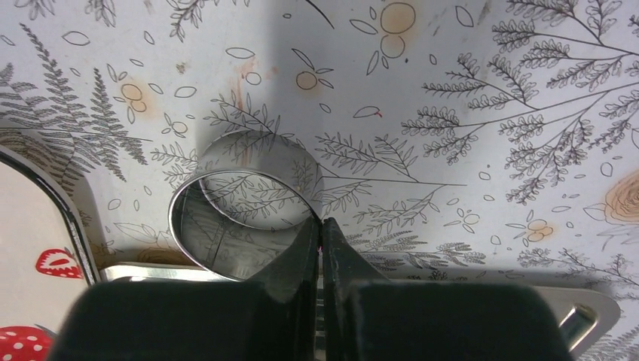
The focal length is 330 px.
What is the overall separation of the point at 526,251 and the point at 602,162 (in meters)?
0.064

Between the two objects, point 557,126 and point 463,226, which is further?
point 463,226

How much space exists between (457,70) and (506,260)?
128mm

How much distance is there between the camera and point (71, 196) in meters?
0.183

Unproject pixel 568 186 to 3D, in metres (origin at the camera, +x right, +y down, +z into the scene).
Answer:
(0.123, 0.001, 0.162)

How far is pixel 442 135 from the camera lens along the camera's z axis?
0.149 meters

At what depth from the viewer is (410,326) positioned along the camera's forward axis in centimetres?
3.1

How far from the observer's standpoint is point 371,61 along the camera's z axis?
0.130 meters

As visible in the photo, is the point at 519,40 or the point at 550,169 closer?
the point at 519,40

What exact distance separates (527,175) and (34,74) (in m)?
0.231

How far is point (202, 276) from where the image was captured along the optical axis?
20.8cm

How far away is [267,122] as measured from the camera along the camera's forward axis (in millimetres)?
149

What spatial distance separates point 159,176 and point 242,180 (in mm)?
44

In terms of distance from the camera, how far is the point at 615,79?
0.424 feet

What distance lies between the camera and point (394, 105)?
141mm

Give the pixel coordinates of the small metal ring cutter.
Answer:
(249, 195)

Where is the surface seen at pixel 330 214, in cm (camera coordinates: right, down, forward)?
(0.4, 1.7, 18.1)
